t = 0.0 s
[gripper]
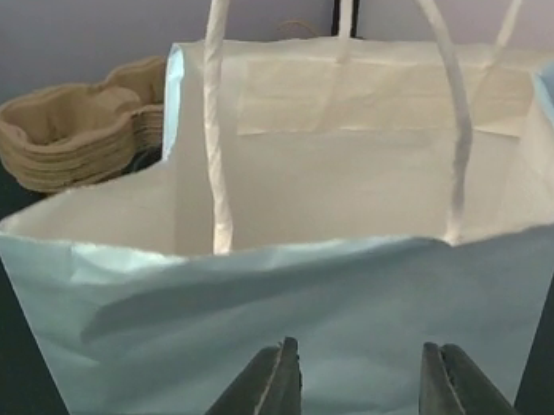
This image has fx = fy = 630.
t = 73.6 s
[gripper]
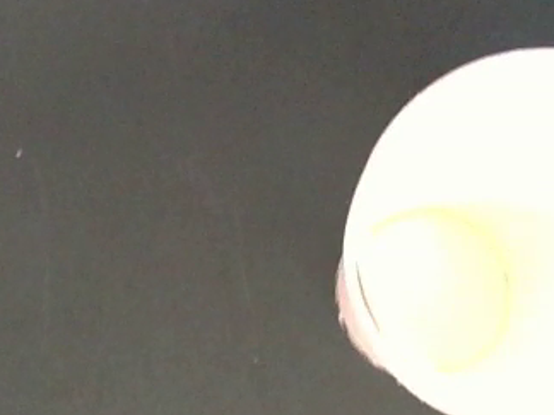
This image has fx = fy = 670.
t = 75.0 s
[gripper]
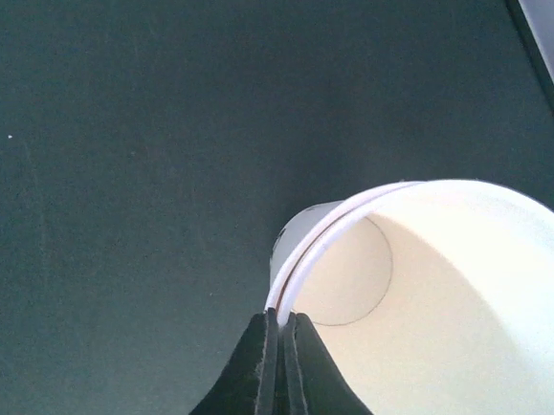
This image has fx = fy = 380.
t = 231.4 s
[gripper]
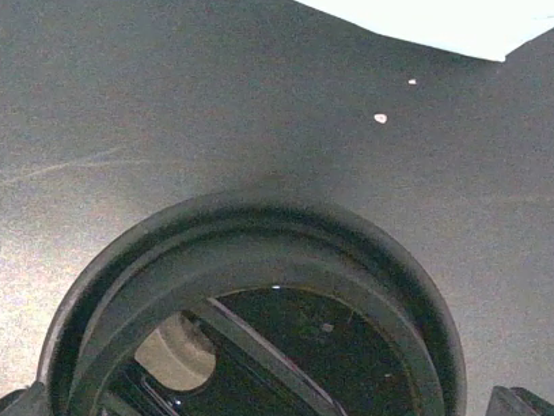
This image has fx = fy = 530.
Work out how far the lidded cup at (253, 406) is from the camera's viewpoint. 101 millimetres.
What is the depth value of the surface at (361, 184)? 202 millimetres.
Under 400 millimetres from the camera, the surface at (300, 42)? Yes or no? Yes.
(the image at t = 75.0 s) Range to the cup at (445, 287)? 148 millimetres.
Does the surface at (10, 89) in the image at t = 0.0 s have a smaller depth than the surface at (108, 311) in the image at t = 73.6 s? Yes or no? No.
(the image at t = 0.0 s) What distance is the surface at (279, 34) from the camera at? 943 millimetres.
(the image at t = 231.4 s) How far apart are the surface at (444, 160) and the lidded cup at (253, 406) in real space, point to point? 135 millimetres.
